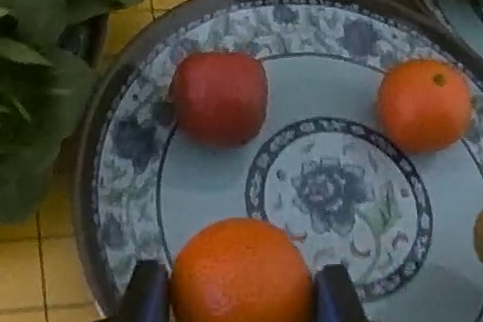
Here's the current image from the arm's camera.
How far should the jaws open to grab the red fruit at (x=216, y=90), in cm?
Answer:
Maybe 2.9 cm.
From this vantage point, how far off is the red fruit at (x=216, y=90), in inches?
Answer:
I'd estimate 6.3 in.
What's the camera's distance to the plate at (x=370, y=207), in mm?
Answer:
About 182 mm from the camera.
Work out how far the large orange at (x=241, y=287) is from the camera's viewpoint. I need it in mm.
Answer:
The large orange at (x=241, y=287) sits about 110 mm away.
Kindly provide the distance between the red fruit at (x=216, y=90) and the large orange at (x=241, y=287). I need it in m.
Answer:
0.068 m
